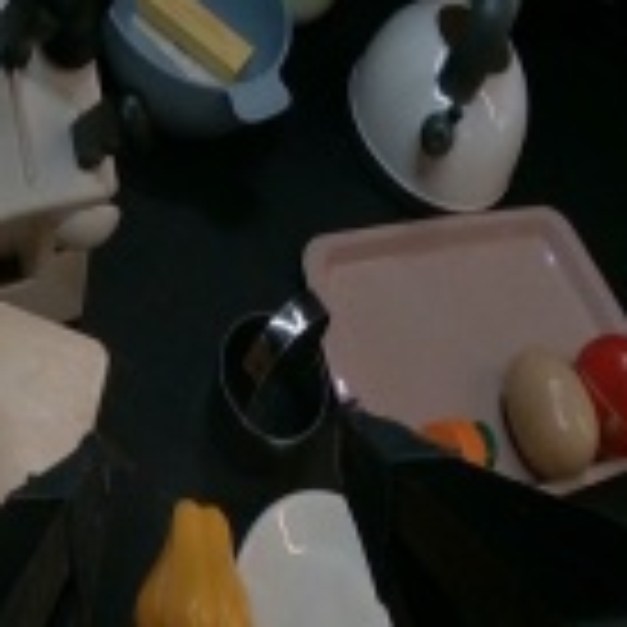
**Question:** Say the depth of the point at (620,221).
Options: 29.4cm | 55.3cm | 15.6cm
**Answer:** 55.3cm

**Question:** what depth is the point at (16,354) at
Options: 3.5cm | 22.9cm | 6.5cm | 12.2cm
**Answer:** 22.9cm

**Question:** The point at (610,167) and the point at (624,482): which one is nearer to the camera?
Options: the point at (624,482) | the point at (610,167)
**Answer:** the point at (624,482)

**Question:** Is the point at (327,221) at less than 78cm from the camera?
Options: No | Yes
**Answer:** Yes

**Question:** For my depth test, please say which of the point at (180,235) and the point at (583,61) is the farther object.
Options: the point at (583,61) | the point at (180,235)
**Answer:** the point at (583,61)

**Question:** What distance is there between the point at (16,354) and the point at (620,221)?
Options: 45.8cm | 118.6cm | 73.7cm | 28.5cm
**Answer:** 45.8cm

